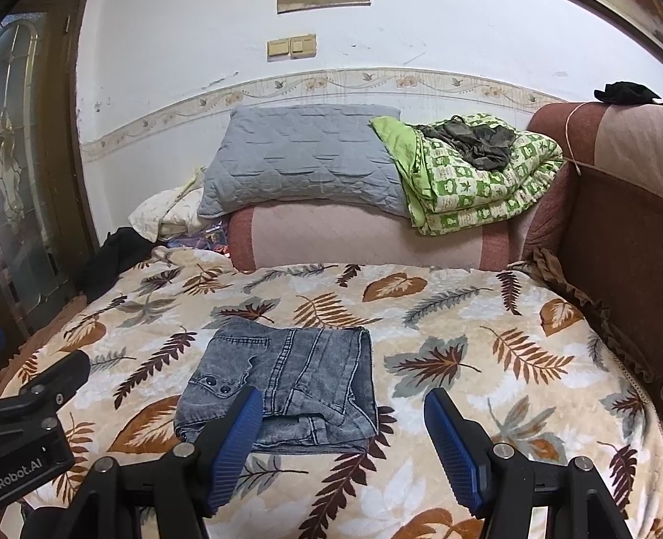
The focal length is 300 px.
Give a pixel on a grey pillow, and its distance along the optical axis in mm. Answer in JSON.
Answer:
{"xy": [307, 159], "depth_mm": 746}

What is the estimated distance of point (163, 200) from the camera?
85.5 cm

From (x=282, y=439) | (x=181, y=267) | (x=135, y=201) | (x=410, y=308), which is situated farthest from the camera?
(x=135, y=201)

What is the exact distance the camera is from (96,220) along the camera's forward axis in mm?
1103

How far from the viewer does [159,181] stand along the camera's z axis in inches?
42.38

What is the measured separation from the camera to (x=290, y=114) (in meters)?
0.844

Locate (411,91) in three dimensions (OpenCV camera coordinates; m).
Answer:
(0.261, -0.614, 0.853)

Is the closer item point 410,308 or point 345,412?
point 345,412

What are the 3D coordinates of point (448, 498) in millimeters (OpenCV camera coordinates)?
(124, 236, 224)

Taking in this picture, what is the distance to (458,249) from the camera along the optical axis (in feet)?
2.413

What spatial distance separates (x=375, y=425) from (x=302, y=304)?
353 mm

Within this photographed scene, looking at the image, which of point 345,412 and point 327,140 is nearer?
point 345,412

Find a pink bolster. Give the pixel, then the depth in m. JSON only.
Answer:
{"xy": [360, 241], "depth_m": 0.776}

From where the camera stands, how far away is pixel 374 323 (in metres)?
0.534

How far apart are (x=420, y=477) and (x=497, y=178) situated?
646 millimetres

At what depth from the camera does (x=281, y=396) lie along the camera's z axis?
0.298 m

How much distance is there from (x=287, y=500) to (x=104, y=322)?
1.951 ft

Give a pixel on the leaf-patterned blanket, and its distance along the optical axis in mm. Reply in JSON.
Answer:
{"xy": [457, 358], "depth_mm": 435}

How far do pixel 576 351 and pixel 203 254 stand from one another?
0.959 m

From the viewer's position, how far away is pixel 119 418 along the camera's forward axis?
0.324m

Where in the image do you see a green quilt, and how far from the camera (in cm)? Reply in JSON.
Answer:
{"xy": [476, 183], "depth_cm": 60.3}
